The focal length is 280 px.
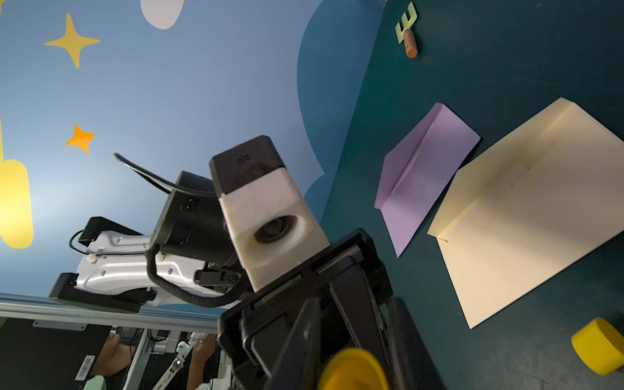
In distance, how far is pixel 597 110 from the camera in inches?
8.76

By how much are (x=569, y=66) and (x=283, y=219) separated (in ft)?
1.072

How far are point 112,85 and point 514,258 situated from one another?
83.4cm

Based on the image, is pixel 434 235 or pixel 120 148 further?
pixel 120 148

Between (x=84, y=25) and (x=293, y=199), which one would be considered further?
(x=84, y=25)

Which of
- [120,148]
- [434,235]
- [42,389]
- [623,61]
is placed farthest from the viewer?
[42,389]

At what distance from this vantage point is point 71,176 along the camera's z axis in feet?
2.342

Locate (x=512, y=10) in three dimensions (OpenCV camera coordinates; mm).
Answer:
(270, -229, 325)

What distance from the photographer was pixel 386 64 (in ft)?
2.183

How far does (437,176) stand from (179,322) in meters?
0.700

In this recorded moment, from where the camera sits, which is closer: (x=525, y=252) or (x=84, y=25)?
(x=525, y=252)

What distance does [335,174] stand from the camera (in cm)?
83.3

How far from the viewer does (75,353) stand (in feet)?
2.848

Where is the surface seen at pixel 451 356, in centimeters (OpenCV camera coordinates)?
(16.2, 17.1, 33.3)

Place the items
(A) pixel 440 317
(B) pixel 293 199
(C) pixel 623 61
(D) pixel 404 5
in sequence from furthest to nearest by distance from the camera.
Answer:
(D) pixel 404 5, (A) pixel 440 317, (C) pixel 623 61, (B) pixel 293 199

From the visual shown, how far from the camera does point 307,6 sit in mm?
729

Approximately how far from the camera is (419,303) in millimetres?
398

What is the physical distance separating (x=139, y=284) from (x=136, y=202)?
1.186ft

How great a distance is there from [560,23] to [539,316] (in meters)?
0.285

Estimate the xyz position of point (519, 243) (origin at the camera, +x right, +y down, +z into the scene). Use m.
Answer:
(0.212, 0.046, 0.274)

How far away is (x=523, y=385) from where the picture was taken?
25.5 cm

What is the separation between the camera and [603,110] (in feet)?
0.716

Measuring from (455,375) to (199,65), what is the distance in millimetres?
762
